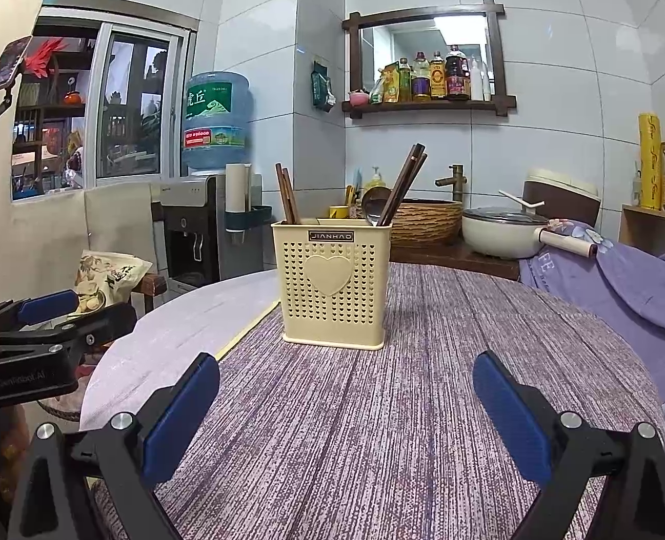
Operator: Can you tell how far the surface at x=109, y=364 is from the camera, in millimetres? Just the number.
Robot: 320
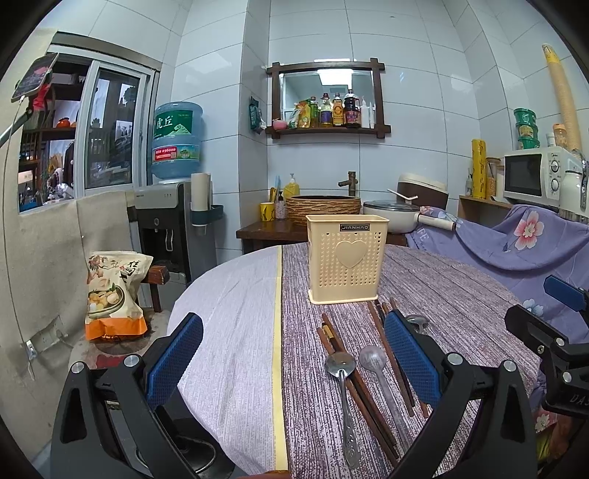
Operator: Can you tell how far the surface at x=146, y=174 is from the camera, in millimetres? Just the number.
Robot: 1010
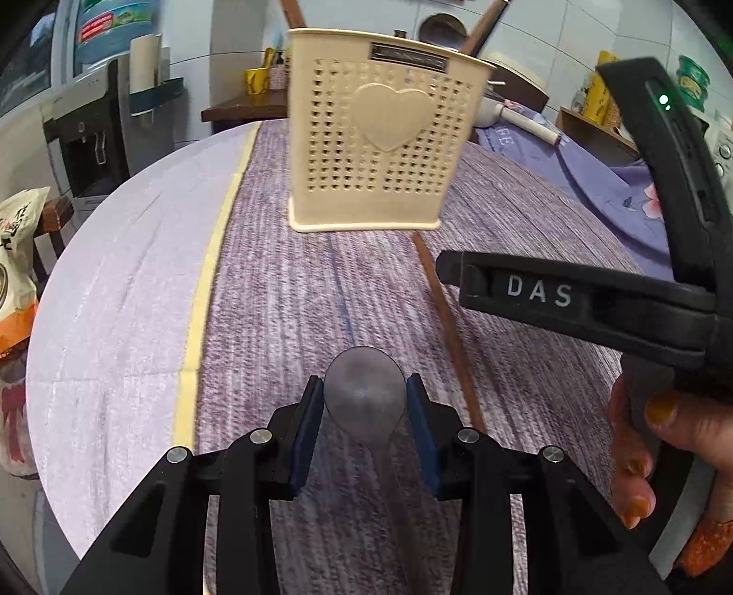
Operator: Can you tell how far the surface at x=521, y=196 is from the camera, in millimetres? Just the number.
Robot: 358
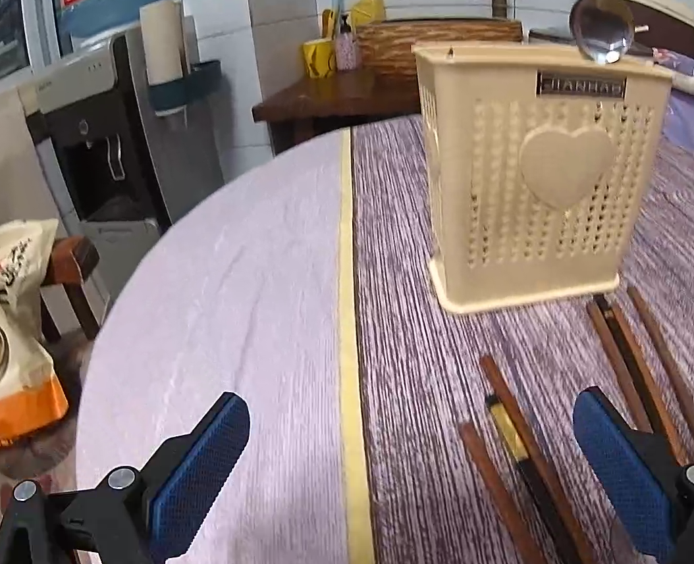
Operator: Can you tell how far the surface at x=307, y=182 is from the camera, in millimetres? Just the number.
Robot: 424
